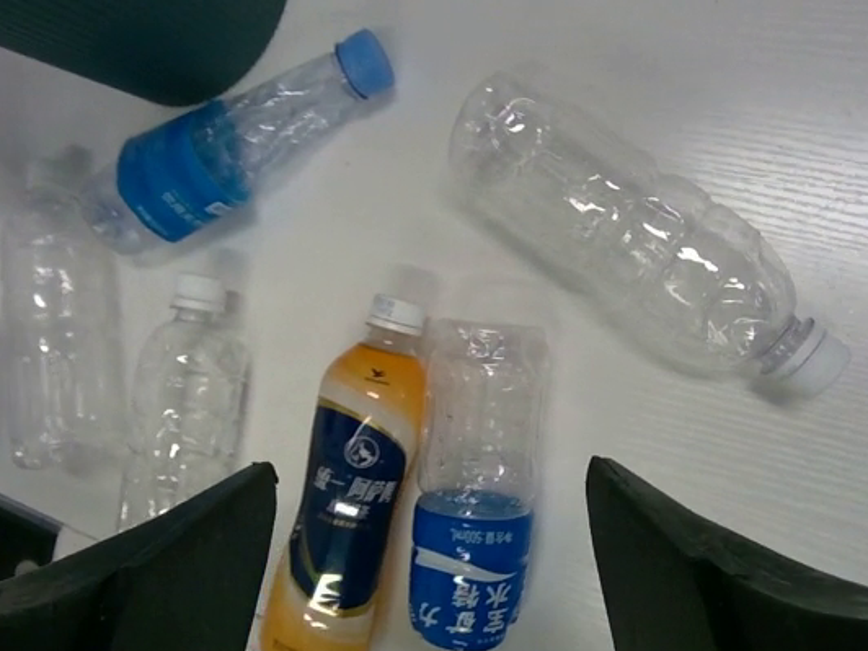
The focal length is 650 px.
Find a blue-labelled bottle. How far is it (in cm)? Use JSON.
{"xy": [475, 516], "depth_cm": 31.5}
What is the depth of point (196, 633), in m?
0.102
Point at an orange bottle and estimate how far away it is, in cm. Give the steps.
Position in the image: (345, 516)
Opposite edges: (305, 478), (399, 501)
Apparent size = sqrt((399 - 305)**2 + (501 - 478)**2) = 97 px
True size ~ 5.2 cm
Distance from the camera = focal length * true size / apparent size = 650 * 5.2 / 97 = 34.8 cm
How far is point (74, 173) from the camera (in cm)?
47.5
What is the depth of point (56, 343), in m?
0.454
